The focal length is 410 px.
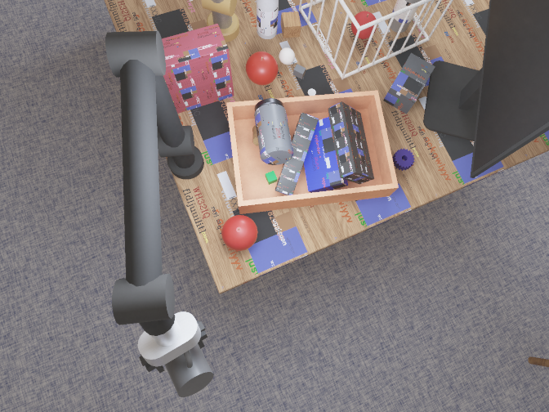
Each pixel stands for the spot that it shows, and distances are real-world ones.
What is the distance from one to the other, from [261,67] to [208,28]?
0.563 feet

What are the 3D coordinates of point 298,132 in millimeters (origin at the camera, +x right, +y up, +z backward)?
(58, 173, -972)

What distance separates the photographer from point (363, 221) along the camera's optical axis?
3.327 feet

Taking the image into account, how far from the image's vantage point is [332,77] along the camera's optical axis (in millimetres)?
1114

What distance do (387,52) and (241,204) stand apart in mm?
618

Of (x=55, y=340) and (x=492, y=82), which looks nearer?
(x=492, y=82)

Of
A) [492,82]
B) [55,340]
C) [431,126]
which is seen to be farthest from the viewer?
[55,340]

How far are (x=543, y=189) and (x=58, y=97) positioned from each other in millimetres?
2147

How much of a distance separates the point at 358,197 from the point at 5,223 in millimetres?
1395

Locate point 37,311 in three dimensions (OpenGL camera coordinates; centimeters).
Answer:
(-86.0, -38.4, -157.9)

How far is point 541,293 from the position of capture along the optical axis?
5.399 feet

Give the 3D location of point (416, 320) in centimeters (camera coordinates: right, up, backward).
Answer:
(56.8, -45.6, -160.5)

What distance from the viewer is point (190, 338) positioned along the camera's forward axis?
0.680 metres

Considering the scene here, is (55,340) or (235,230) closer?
(235,230)

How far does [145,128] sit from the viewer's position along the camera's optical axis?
0.599 metres

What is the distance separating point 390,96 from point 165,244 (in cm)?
103.4

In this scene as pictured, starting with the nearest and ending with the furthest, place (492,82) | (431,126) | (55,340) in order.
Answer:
(492,82)
(431,126)
(55,340)

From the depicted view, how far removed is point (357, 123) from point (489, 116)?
0.298 meters

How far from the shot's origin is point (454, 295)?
163.4cm

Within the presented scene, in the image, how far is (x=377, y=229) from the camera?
1.695m

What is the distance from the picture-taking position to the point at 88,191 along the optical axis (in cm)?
169.8

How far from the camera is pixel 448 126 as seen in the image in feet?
3.537

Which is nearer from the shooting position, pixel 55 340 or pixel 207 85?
pixel 207 85
